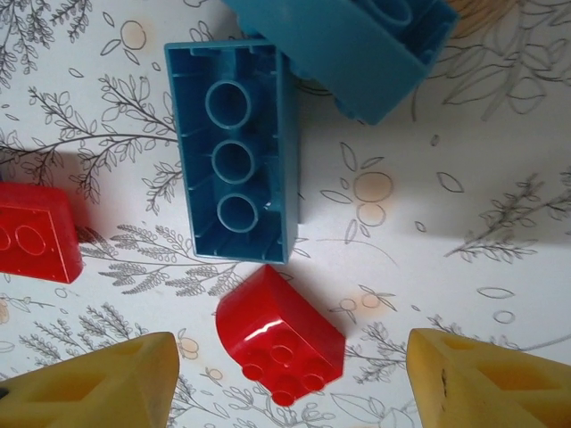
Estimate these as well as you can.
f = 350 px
### Would you mind estimating how wide the red lego at (281,342) is? Use centimeters. Tell me briefly.
Width-wise, the red lego at (281,342) comes in at 5.2 cm.

### Which is the more faraway one, the blue lego at (357,45) or the red lego at (281,342)? Answer in a sentence.
Between the red lego at (281,342) and the blue lego at (357,45), the one that lies farther from the camera is the red lego.

